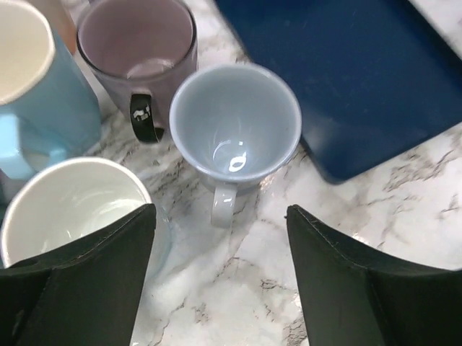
Q: If the aim is to nudge the light-blue glazed ceramic mug seen at (236, 114) so it ends up further from the dark purple-grey mug seen at (137, 45), should the gripper contact the light-blue glazed ceramic mug seen at (236, 114) on its right or left side from the camera's perspective?
A: left
Q: If a person has spotted the light-blue glazed ceramic mug seen at (236, 114), is looking rightward in the picture the right advice for finding the dark purple-grey mug seen at (137, 45)?
A: no
